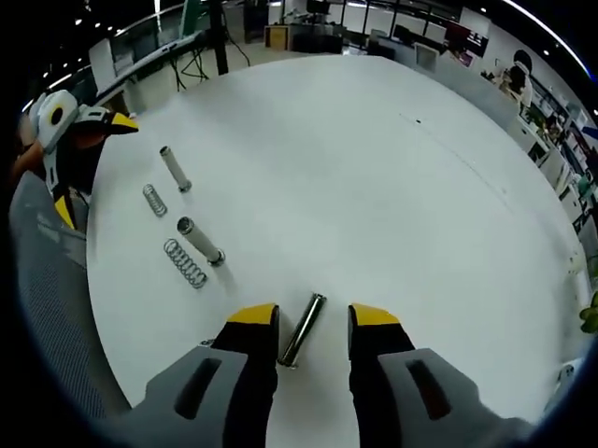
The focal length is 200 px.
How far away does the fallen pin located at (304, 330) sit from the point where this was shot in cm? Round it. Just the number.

12

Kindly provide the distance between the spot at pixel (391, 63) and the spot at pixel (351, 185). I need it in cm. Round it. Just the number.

87

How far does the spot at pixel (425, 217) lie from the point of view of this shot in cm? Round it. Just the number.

18

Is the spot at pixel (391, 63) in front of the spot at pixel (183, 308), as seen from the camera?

no

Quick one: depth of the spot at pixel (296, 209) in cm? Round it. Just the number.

18

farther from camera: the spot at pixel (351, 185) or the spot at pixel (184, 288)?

spot at pixel (351, 185)

